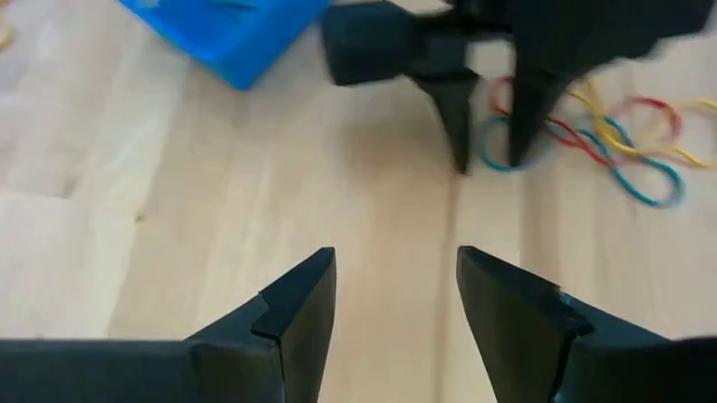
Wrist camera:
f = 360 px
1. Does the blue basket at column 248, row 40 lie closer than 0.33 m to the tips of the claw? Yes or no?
Yes
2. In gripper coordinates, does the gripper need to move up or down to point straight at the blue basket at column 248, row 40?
Up
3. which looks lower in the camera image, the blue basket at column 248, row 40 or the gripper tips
The gripper tips
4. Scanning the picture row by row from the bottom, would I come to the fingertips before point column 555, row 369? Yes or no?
No
